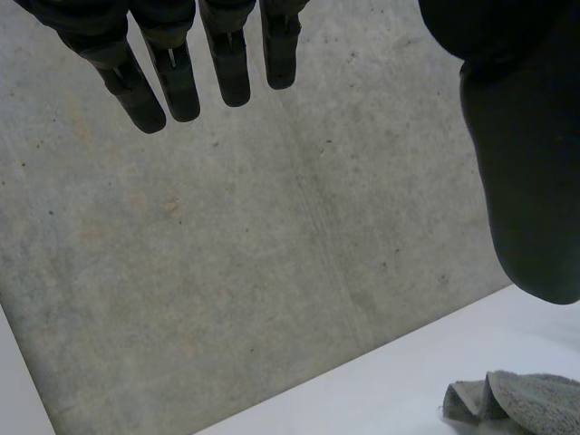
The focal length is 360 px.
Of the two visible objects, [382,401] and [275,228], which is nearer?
[382,401]

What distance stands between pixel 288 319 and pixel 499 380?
40.1 centimetres

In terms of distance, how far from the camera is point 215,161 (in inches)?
26.05

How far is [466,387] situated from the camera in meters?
0.416

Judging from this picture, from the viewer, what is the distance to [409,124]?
2.402ft

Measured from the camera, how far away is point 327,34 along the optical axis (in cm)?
70.2

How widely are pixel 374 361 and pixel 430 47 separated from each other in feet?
2.120

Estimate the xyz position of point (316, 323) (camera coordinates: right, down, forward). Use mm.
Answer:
(51, 203, 696)

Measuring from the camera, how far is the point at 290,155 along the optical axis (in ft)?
2.255

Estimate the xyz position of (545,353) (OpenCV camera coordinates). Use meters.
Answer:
(0.376, 0.197, 0.521)

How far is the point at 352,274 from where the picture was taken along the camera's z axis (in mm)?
710

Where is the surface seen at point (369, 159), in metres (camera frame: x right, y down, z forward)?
(0.158, -0.124, 0.716)

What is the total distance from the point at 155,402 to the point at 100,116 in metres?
0.525

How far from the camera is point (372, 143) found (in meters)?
0.717

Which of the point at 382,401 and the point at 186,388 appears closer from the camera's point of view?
the point at 382,401

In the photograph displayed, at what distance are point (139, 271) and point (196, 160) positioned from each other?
22.5cm

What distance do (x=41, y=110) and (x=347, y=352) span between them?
71.6cm

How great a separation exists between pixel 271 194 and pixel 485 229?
0.469 meters

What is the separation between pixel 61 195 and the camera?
615 millimetres

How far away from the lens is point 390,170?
72.4 centimetres
